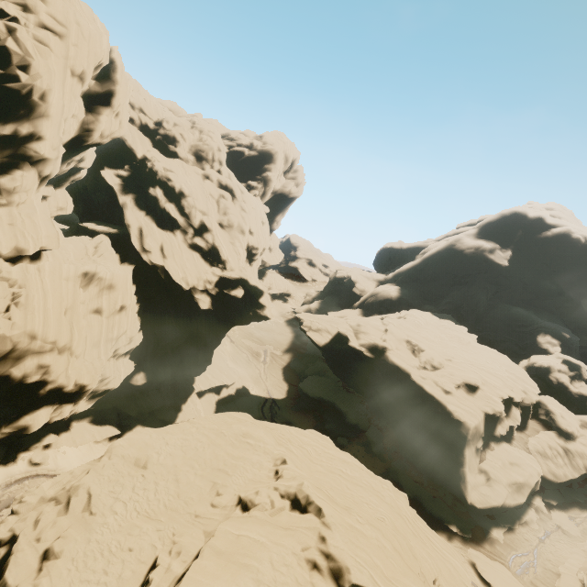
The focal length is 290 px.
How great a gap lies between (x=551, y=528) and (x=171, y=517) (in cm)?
4109

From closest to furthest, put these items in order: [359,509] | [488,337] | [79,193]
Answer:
1. [359,509]
2. [79,193]
3. [488,337]

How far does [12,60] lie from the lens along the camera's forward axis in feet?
65.4

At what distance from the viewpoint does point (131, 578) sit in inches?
552

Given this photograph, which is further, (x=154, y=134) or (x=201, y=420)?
(x=154, y=134)

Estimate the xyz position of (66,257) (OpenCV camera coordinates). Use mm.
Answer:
(-24170, -3857, 31250)

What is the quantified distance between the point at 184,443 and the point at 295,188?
2778 inches

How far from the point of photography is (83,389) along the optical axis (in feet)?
90.3

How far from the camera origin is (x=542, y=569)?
1115 inches

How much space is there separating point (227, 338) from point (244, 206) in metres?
32.9

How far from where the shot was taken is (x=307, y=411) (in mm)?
54156

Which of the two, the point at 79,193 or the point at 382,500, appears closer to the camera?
the point at 382,500

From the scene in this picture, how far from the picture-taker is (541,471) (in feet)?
116

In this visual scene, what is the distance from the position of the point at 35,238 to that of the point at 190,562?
2461cm

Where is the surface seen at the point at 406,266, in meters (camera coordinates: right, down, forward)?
(30.68, -7.33, 79.50)

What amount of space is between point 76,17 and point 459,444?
183ft

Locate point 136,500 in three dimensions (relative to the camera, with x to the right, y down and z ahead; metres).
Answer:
(-9.66, 12.71, 18.03)

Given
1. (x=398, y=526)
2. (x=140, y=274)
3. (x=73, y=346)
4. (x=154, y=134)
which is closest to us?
(x=398, y=526)

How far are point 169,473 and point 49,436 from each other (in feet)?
57.0

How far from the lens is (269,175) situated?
67.5 m

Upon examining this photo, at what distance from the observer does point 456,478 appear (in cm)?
3331

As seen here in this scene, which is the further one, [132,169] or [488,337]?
[488,337]

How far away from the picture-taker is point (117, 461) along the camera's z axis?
67.5 feet
